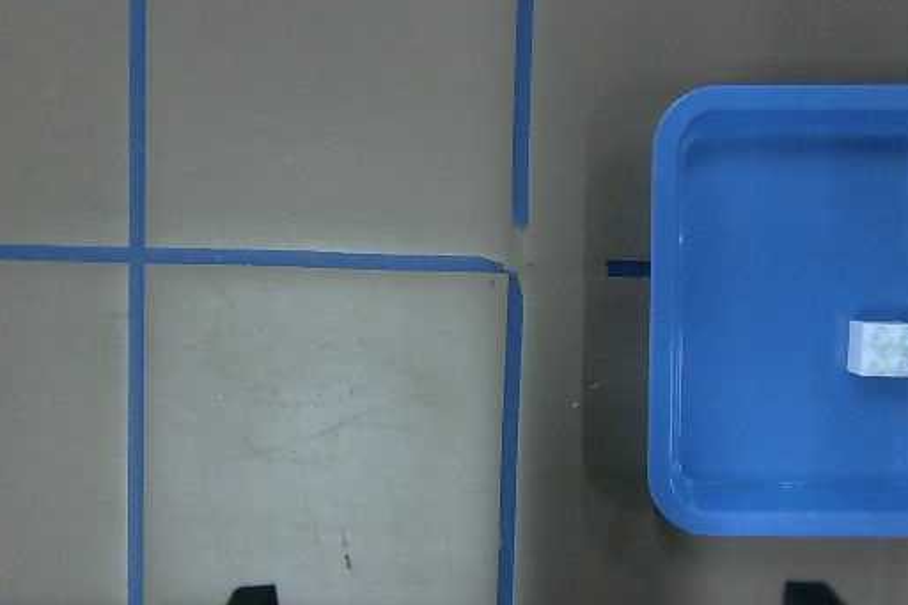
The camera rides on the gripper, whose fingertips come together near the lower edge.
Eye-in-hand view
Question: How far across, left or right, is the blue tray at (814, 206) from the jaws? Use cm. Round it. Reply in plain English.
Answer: It comes to 20 cm to the right.

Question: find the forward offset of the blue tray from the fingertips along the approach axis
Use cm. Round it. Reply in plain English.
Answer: 35 cm.

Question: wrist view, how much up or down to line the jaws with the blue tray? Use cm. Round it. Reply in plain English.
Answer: Estimate: 8 cm up.

